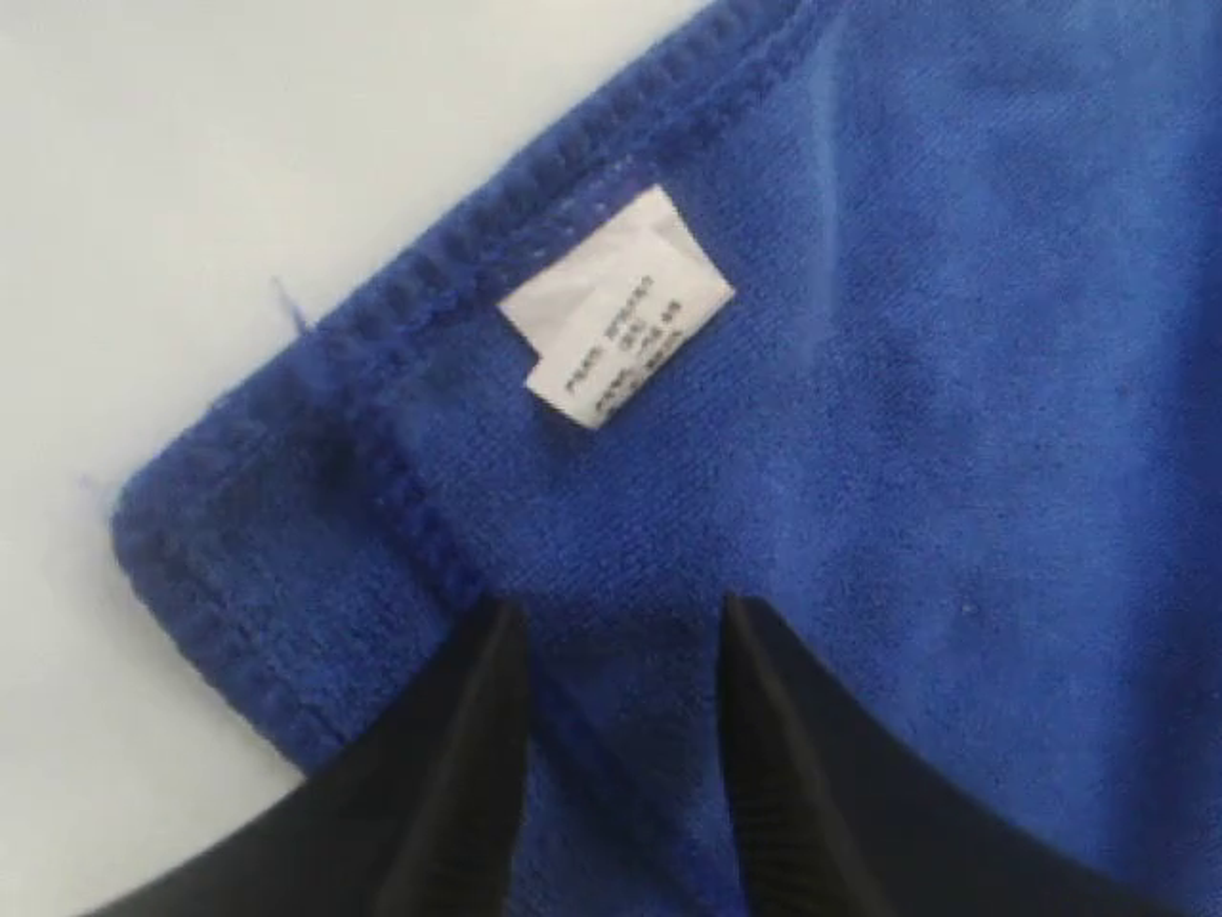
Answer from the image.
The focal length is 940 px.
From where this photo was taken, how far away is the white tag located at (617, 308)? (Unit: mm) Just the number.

117

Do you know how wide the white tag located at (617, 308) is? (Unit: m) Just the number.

0.019

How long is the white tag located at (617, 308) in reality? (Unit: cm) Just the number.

2.9

